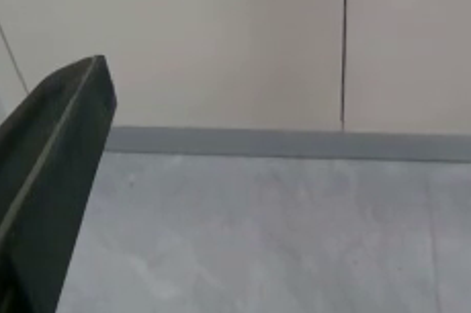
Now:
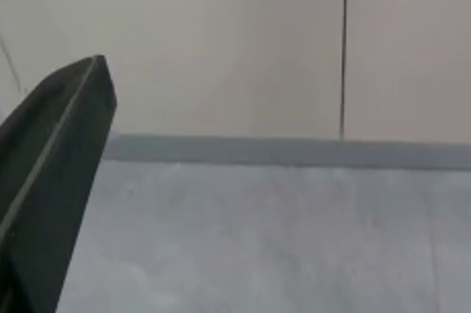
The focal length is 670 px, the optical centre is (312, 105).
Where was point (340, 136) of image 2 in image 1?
[341, 128]
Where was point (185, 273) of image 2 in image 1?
[186, 265]
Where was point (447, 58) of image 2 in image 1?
[447, 50]
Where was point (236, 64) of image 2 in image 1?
[236, 57]
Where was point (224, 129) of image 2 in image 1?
[224, 122]
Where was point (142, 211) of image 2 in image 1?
[143, 204]
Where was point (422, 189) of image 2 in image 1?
[423, 181]
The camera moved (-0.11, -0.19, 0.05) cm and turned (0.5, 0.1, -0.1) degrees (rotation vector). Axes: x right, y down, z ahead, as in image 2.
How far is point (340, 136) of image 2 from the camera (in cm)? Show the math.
In image 1: (341, 128)
Lens distortion: small
Corrected for the turn = (341, 128) rotated by (-0.5, -0.1, 0.1) degrees = (340, 134)
Parallax in y = 134 − 136 = -2 px, too small to triangulate
Depth by eye ≈ 91.0 cm
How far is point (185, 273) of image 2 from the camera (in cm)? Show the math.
In image 1: (186, 265)
Lens distortion: small
Corrected for the turn = (186, 265) rotated by (-0.5, -0.1, 0.1) degrees = (184, 271)
Parallax in y = 271 − 273 = -2 px, too small to triangulate
Depth by eye ≈ 90.4 cm
